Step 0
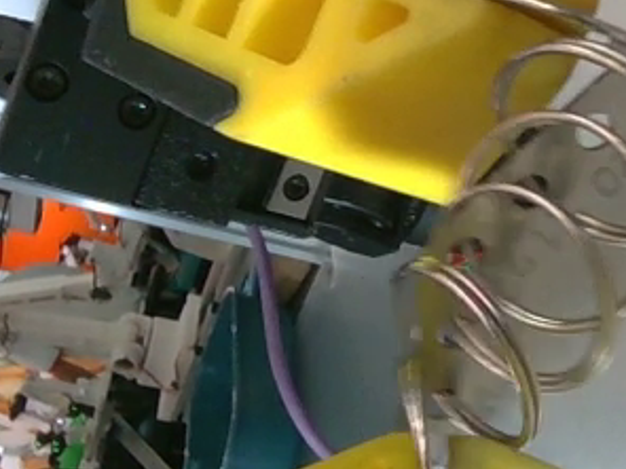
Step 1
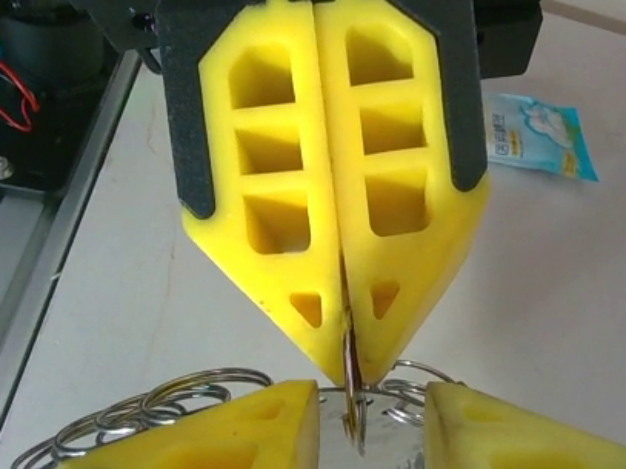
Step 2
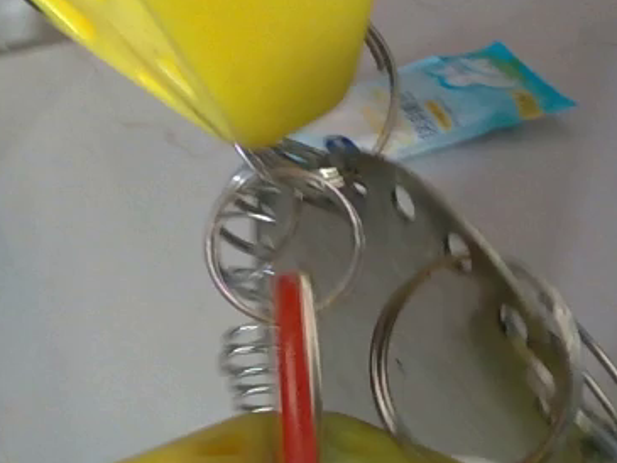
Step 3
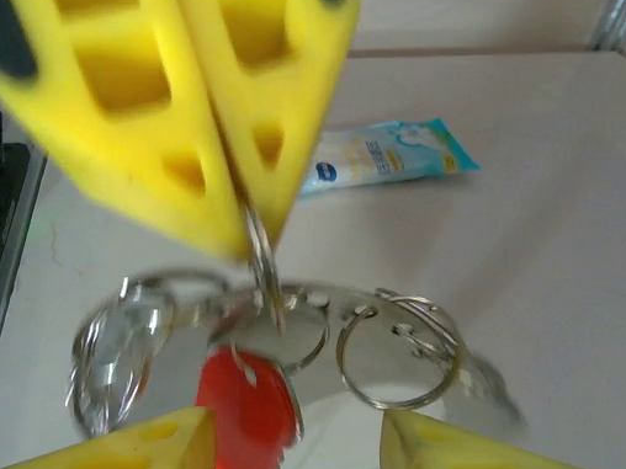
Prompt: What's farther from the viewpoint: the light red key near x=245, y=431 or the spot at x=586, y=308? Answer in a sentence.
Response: When the light red key near x=245, y=431 and the spot at x=586, y=308 are compared by camera distance, the farther is the spot at x=586, y=308.

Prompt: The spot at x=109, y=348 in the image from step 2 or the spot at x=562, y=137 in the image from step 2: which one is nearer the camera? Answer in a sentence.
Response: Comparing the spot at x=109, y=348 in the image from step 2 with the spot at x=562, y=137 in the image from step 2, the nearer to the camera is the spot at x=109, y=348 in the image from step 2.

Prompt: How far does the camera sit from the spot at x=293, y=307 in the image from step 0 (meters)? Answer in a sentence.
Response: The z-distance from the camera to the spot at x=293, y=307 in the image from step 0 is 0.872 m.

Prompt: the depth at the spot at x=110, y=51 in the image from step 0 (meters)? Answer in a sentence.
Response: The spot at x=110, y=51 in the image from step 0 has a depth from the camera of 0.122 m.

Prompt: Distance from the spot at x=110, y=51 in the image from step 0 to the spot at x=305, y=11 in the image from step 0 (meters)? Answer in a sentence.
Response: The spot at x=110, y=51 in the image from step 0 lies at a distance from the spot at x=305, y=11 in the image from step 0 of about 0.037 m.

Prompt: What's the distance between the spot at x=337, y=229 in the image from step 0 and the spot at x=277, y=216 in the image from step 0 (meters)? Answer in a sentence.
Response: A string stretched from the spot at x=337, y=229 in the image from step 0 to the spot at x=277, y=216 in the image from step 0 would measure 0.014 m.

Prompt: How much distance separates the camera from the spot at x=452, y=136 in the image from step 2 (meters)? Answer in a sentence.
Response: The distance from the camera to the spot at x=452, y=136 in the image from step 2 is 0.356 m.

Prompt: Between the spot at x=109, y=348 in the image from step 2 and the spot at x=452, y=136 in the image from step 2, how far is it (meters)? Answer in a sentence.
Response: The spot at x=452, y=136 in the image from step 2 and the spot at x=109, y=348 in the image from step 2 sit about 0.205 m from each other.

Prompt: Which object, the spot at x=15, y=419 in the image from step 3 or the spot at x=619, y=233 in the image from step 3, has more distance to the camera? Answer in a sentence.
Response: Depth comparison of the spot at x=15, y=419 in the image from step 3 and the spot at x=619, y=233 in the image from step 3: the farther is the spot at x=619, y=233 in the image from step 3.

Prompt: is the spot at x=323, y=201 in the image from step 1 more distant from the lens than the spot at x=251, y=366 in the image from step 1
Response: No.

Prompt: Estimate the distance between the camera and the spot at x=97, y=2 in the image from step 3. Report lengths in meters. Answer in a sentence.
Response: The distance between the camera and the spot at x=97, y=2 in the image from step 3 comes out to 0.066 m.

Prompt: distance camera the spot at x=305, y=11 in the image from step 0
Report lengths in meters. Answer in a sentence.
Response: The spot at x=305, y=11 in the image from step 0 has a depth from the camera of 0.099 m.

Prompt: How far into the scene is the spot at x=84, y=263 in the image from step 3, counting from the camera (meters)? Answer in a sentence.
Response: Looking through the camera, the spot at x=84, y=263 in the image from step 3 is about 0.319 m away.

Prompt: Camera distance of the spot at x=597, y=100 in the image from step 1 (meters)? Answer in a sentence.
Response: In camera coordinates, the spot at x=597, y=100 in the image from step 1 has a depth of 0.552 m.

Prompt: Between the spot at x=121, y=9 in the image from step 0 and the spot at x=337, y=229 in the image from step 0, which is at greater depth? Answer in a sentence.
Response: Of the spot at x=121, y=9 in the image from step 0 and the spot at x=337, y=229 in the image from step 0, the camera is farther from the spot at x=337, y=229 in the image from step 0.

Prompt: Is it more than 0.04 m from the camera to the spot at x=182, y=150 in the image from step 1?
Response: Yes.

